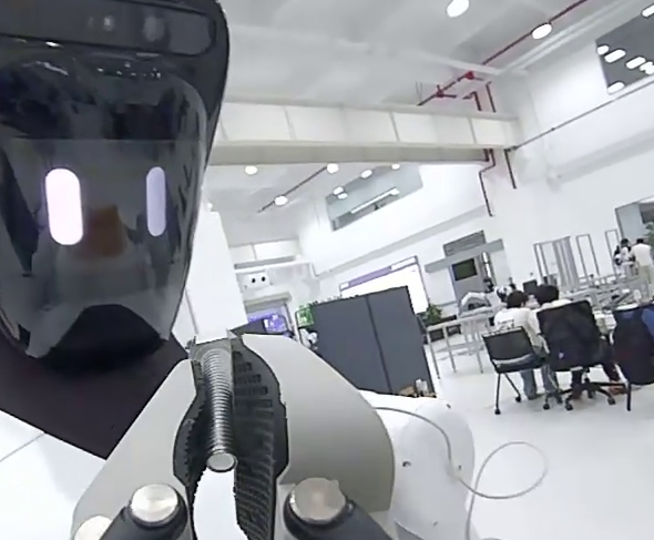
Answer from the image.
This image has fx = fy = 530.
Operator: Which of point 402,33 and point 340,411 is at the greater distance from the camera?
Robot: point 402,33
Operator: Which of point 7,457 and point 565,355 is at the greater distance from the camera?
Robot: point 565,355
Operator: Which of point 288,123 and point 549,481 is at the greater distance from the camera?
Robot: point 288,123
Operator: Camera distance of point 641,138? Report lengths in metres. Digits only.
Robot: 6.86
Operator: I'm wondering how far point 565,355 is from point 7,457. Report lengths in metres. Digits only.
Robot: 3.91
